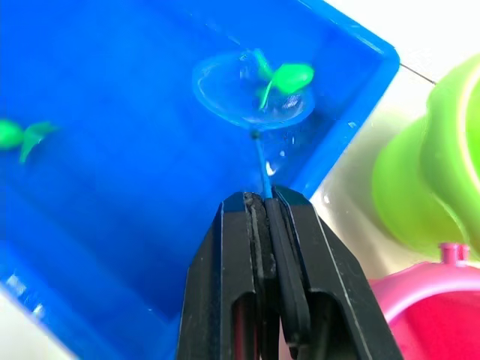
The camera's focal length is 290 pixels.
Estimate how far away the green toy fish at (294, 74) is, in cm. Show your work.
Actual size ~ 3.3 cm
Edges: (263, 78), (314, 73)
Size in the image = sqrt((314 - 263)**2 + (78 - 73)**2) = 51 px
Depth = focal length * actual size / size in the image = 290 * 3.3 / 51 = 18.8 cm
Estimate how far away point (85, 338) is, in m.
0.103
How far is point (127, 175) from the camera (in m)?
0.185
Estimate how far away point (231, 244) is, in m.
0.064
